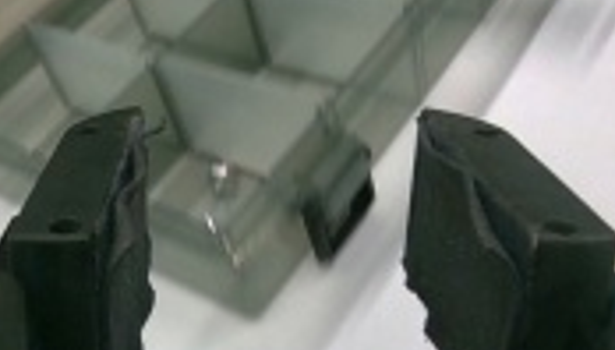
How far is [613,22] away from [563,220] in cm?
21.3

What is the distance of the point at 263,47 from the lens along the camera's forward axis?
0.282 m

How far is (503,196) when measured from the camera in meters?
0.089

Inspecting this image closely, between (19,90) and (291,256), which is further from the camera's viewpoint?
(19,90)

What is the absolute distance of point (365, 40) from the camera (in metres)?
0.253

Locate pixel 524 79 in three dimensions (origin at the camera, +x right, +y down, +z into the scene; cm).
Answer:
(7.0, -3.1, 26.2)

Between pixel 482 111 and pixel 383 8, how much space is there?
4.7cm

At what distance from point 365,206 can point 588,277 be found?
0.478 feet

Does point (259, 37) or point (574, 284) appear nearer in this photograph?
point (574, 284)

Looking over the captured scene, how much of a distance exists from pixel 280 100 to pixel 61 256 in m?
0.144

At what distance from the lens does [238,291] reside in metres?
0.207

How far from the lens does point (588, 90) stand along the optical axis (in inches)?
9.95

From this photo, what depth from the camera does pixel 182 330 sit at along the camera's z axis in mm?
216

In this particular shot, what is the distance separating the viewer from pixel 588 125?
0.795 ft

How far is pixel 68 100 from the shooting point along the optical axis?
28.9cm

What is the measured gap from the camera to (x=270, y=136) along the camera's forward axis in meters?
0.231

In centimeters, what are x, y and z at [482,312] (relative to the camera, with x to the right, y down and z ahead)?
(2.0, 1.6, 9.1)

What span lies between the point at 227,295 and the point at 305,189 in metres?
0.039

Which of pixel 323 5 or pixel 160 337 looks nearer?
pixel 160 337

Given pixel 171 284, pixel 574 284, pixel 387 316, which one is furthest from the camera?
pixel 171 284

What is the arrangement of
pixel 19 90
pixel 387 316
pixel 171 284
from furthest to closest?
pixel 19 90 > pixel 171 284 > pixel 387 316

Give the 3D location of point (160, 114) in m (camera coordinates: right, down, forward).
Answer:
(-0.048, -0.020, 0.250)

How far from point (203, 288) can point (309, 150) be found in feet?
0.173
